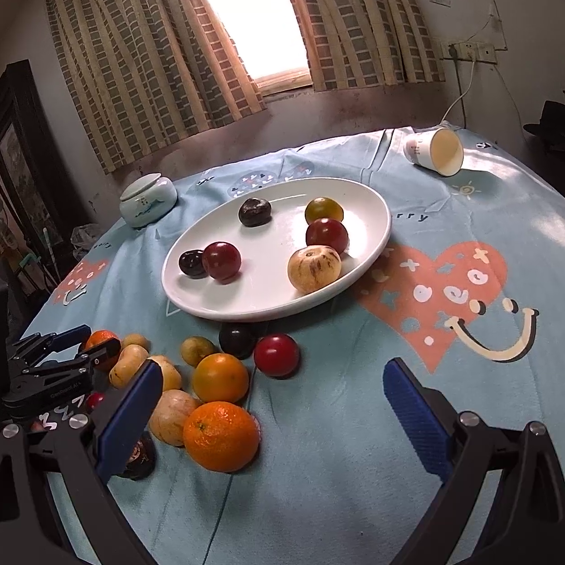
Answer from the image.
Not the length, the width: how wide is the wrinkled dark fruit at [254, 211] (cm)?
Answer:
4.3 centimeters
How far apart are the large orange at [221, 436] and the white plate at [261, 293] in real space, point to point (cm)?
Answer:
14.7 centimeters
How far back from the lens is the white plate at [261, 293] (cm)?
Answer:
26.2 centimeters
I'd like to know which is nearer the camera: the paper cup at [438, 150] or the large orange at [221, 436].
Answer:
the large orange
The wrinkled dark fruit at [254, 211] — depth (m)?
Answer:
0.357 meters
